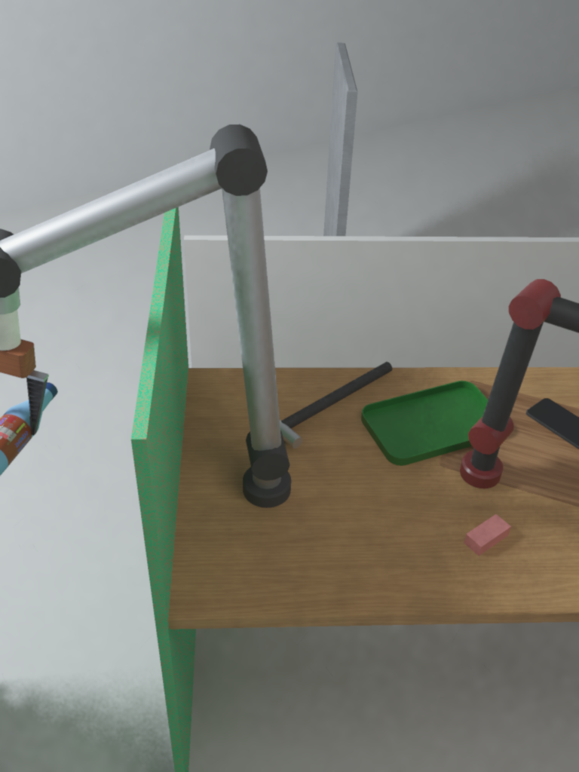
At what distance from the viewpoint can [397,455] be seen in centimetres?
167.4

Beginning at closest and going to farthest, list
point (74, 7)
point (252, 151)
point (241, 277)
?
1. point (252, 151)
2. point (241, 277)
3. point (74, 7)

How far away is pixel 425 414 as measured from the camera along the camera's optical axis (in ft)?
5.804

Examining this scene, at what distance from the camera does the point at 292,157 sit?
4106 mm

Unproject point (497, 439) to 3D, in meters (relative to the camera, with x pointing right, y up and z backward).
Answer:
(0.380, -0.097, -1.529)

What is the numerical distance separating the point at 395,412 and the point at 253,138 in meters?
0.794

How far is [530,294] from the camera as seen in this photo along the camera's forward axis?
133.2 cm

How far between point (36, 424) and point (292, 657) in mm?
1006

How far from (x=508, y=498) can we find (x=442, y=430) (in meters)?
0.208

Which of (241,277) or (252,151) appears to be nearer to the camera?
(252,151)

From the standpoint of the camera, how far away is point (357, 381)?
1.810 m

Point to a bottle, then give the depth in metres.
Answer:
[19,428], 1.352 metres

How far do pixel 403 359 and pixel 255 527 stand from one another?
902 mm

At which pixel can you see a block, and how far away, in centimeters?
(487, 534), 150.0 centimeters

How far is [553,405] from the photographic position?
1793 millimetres

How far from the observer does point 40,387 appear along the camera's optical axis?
1313mm

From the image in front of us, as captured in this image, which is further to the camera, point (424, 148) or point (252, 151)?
point (424, 148)

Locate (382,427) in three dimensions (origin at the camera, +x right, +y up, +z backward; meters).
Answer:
(0.193, -0.087, -1.734)

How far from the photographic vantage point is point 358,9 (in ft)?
12.795
